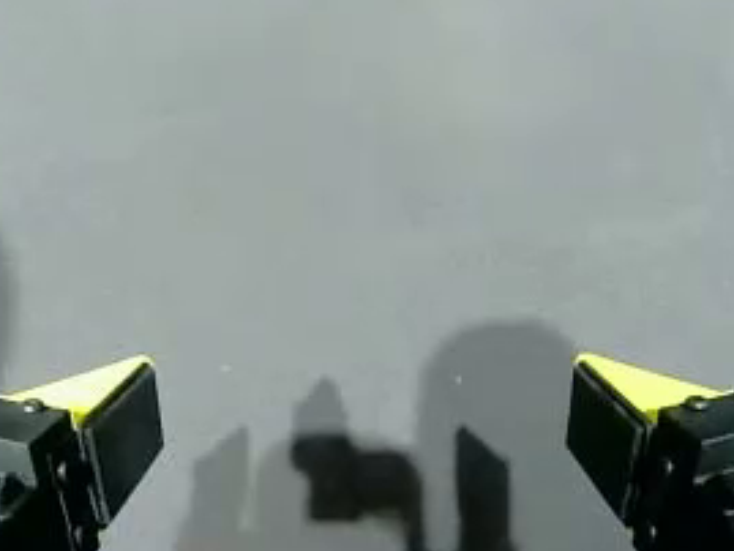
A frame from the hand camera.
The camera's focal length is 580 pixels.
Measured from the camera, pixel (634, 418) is 0.09 metres away.
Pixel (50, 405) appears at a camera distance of 0.08 metres.
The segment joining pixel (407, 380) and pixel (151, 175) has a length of 0.16 metres.
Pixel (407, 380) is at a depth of 0.24 metres.
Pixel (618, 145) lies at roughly 0.26 metres from the camera.
